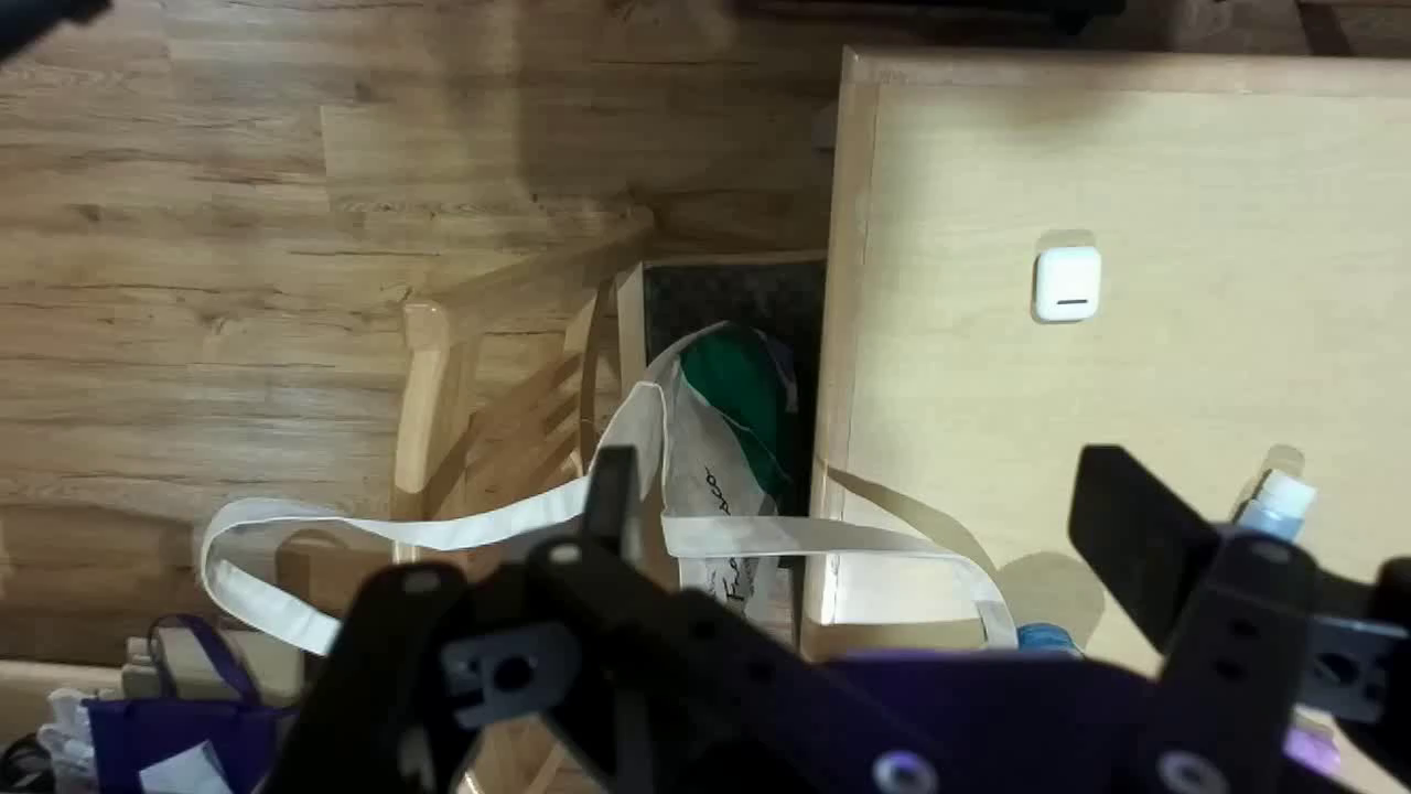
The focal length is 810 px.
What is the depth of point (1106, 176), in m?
0.57
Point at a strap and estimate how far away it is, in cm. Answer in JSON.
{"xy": [223, 660], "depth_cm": 152.2}
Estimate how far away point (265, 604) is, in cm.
61.3
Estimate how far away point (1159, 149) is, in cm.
56.3
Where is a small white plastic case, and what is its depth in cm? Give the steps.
Location: (1070, 266)
Endpoints: (1067, 247), (1067, 321)
Apparent size = 321 - 247 = 74 px
Actual size ≈ 5.3 cm
Distance = focal length * actual size / apparent size = 810 * 5.3 / 74 = 58.0 cm
